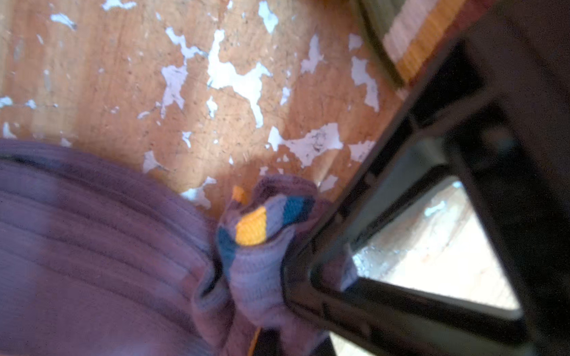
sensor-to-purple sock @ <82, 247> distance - 4.2 inches
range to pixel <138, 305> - 4.4 inches
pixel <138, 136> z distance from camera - 3.9 inches
